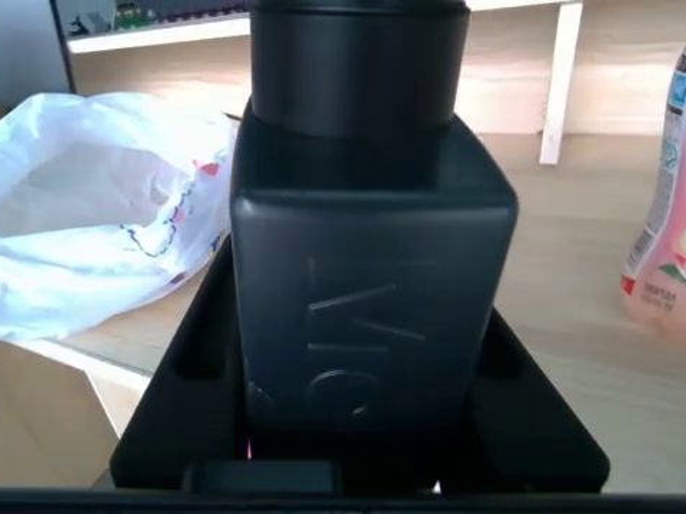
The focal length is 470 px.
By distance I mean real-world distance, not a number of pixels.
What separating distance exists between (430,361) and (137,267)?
31.4cm

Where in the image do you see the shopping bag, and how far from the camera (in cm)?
[72,214], 47.3 cm

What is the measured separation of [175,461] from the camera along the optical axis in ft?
0.210

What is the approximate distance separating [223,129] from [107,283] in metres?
0.222

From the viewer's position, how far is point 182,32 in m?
0.632

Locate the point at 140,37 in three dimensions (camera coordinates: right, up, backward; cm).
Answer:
(-29.9, 32.4, -66.3)

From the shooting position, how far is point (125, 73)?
82.1 centimetres

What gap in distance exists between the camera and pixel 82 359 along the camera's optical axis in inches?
13.04

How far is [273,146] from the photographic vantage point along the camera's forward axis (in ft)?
0.213

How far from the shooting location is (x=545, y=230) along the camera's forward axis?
1.351ft

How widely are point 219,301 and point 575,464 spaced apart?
0.216 feet

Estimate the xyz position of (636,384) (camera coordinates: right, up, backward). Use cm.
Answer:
(16.2, -7.1, -27.5)

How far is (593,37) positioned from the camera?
0.526 meters

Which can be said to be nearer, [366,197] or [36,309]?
[366,197]

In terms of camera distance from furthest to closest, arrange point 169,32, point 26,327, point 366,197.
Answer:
point 169,32
point 26,327
point 366,197

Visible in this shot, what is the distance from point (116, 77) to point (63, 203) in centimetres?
47.9

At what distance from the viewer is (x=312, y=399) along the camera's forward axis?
0.073 m

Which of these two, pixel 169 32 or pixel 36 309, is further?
pixel 169 32
